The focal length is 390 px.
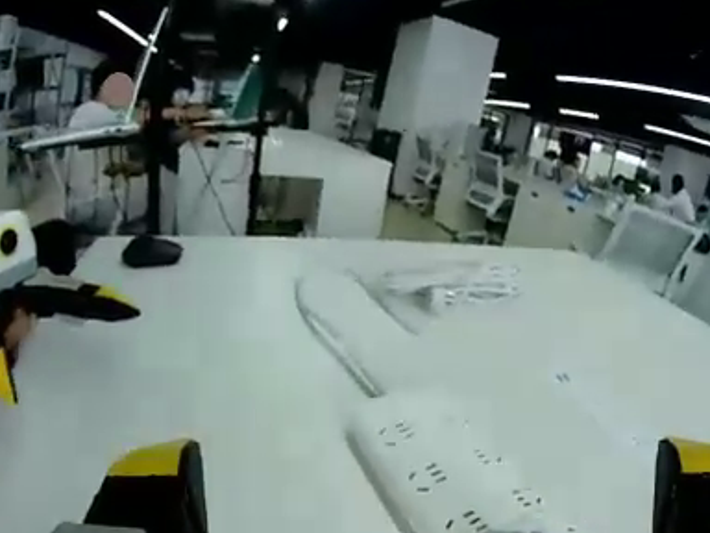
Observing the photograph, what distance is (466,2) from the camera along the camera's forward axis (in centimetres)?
362.4

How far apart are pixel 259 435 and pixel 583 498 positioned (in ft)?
0.852

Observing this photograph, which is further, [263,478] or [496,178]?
[496,178]

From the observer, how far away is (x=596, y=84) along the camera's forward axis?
12.151 feet

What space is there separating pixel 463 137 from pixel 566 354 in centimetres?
382.8

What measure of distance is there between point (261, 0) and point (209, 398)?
1791 mm

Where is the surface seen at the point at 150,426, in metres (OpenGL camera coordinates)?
(-0.170, -0.123, -0.266)

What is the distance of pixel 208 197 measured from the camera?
1.898 metres

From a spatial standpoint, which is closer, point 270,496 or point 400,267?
point 270,496

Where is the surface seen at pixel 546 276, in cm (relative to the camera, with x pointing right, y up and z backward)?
(38.9, -2.0, -73.3)

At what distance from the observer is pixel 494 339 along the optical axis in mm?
464

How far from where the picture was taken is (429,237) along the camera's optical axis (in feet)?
11.253

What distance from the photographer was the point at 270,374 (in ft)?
1.157

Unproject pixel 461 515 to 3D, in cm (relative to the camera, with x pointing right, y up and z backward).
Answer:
(5.8, -15.1, -19.6)

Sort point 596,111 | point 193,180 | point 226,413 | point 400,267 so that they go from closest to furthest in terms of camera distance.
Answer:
point 226,413 < point 400,267 < point 193,180 < point 596,111

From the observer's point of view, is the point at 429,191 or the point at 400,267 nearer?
the point at 400,267

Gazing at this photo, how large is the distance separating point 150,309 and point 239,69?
1366mm

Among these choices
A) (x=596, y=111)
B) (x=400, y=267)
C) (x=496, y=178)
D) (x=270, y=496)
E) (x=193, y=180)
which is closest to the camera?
(x=270, y=496)

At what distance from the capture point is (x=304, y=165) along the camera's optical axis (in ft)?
6.812

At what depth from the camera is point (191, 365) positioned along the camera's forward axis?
13.56 inches

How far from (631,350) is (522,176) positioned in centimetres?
292.8

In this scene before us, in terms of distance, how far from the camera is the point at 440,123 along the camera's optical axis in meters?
4.439

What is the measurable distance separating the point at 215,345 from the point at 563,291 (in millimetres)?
610
